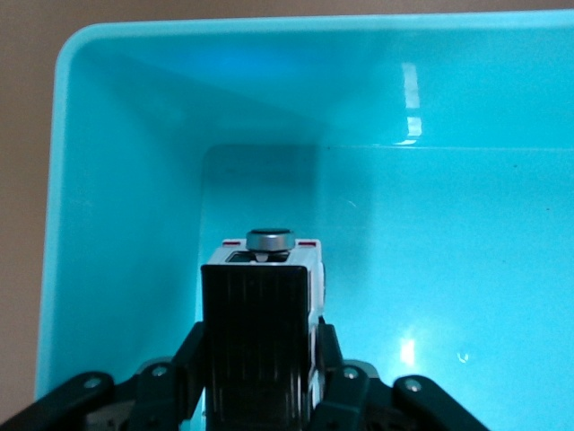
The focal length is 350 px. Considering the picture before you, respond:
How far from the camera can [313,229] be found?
192 mm

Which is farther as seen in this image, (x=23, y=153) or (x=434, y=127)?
(x=23, y=153)

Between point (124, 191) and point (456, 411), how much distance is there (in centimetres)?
13.7

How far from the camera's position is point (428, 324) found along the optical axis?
0.183 m

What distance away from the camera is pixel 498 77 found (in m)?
0.117

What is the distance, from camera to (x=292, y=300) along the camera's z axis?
5.24 inches

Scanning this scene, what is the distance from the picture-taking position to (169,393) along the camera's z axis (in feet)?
0.341

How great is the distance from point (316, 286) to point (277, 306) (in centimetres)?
2.3

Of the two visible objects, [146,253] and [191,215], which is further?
[191,215]

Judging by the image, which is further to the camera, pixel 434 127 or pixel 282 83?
pixel 434 127

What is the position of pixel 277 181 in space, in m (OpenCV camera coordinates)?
(-0.006, -0.020, 0.196)

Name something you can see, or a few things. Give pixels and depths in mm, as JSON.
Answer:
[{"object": "jeep toy", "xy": [256, 306], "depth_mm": 136}]

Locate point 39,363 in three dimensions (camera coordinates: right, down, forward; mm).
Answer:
(-80, 47, 110)

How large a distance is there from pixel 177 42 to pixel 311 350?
12.1 cm

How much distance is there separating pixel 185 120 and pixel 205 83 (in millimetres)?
39

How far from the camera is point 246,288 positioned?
0.445 ft

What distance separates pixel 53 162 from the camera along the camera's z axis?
4.28 inches

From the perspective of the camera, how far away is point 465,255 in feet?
0.598
